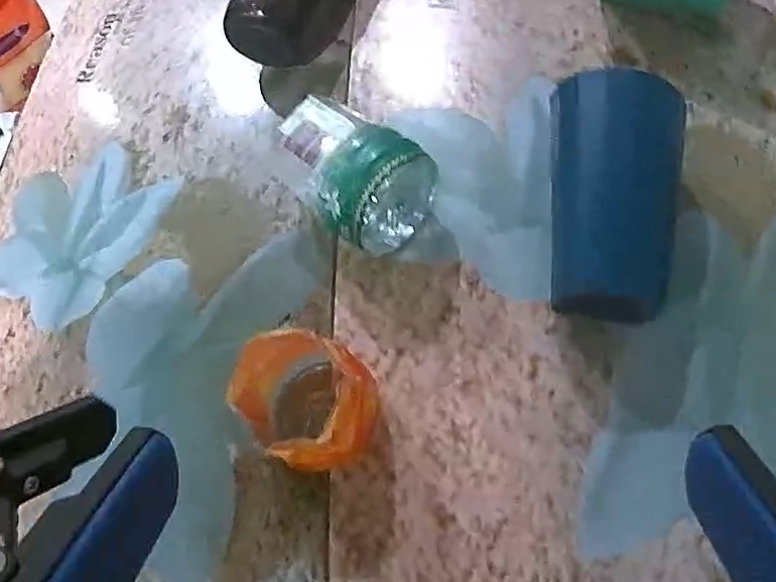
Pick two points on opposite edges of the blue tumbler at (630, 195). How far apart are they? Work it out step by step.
True size ≈ 6.0 cm
Endpoints: (553, 195), (677, 195)
Size in pixels = 677 − 553 = 124 px
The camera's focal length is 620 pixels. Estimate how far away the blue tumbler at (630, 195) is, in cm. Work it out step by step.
Depth = focal length × true size / size in pixels = 620 × 6.0 / 124 = 30.0 cm
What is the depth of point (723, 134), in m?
0.350
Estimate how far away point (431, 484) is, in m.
0.292
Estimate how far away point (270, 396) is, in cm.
31.1
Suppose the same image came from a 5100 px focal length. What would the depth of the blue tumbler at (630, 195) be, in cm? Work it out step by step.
Depth = focal length × true size / size in pixels = 5100 × 6.0 / 124 = 246.8 cm
